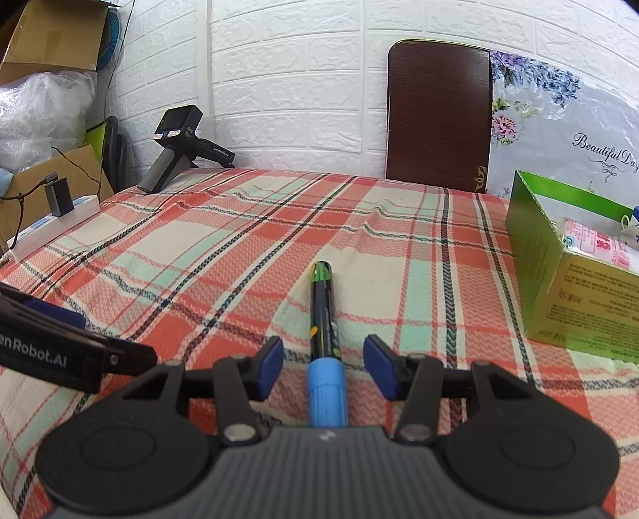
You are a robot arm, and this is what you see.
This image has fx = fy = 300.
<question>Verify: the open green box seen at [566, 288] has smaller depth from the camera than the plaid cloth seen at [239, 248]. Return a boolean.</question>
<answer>True</answer>
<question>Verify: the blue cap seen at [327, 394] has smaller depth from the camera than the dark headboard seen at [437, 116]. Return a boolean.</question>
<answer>True</answer>
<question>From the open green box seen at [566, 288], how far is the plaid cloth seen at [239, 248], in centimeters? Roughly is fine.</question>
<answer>Just about 26 centimeters.</answer>
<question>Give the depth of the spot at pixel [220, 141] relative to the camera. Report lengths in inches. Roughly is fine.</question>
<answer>Its depth is about 22 inches.</answer>
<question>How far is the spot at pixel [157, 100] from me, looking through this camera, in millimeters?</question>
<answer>Looks like 550 millimeters.</answer>
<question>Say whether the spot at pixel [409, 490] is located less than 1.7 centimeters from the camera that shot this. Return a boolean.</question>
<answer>False</answer>
